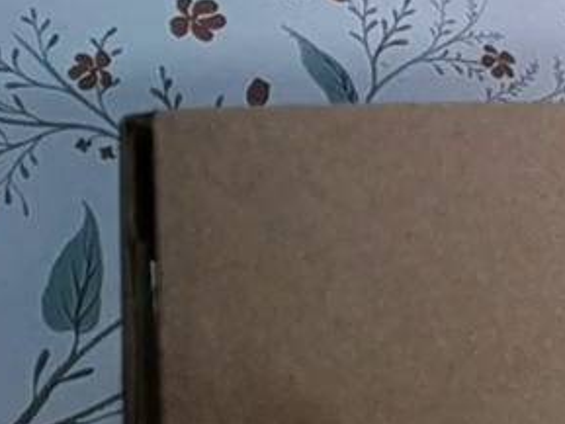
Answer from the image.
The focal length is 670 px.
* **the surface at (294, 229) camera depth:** 2.4 inches
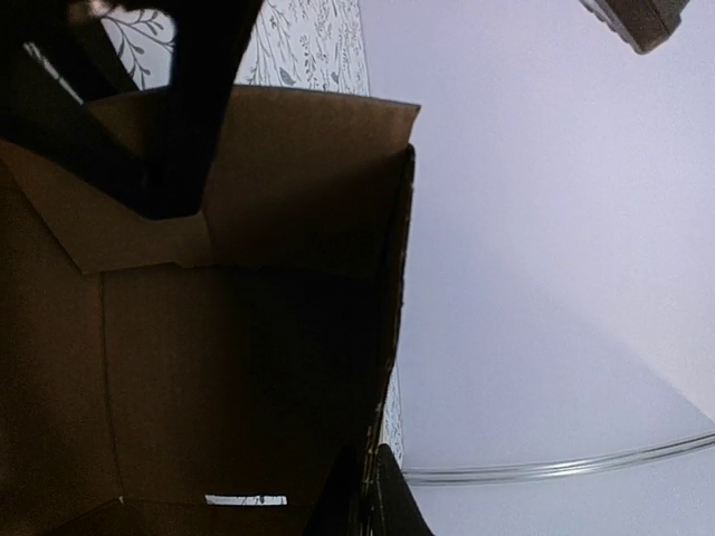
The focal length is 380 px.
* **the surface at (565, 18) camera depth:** 22.4 inches
